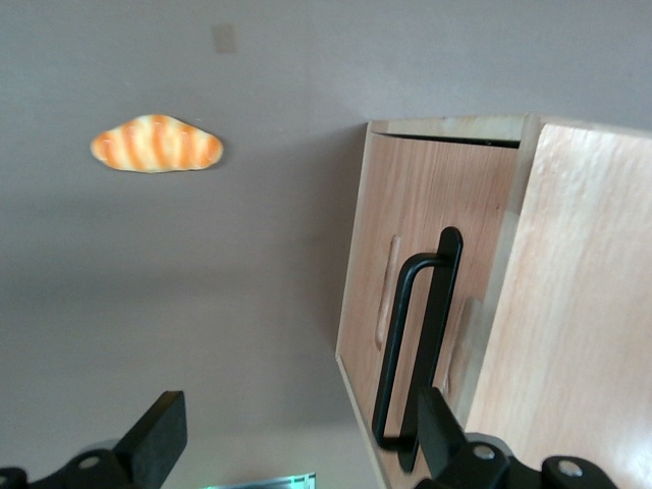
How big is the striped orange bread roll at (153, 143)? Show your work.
Real size ≈ 13.8 cm
Edge pixels: (91, 143), (221, 143)
Size in pixels = 221 - 91 = 130 px
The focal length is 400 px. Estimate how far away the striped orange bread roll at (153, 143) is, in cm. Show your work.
Depth = focal length × real size / size in pixels = 400 × 13.8 / 130 = 42.5 cm
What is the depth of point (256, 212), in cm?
50.5
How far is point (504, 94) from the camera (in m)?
0.519
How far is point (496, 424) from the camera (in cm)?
23.9
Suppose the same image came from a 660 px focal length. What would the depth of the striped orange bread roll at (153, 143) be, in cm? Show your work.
Depth = focal length × real size / size in pixels = 660 × 13.8 / 130 = 70.1 cm
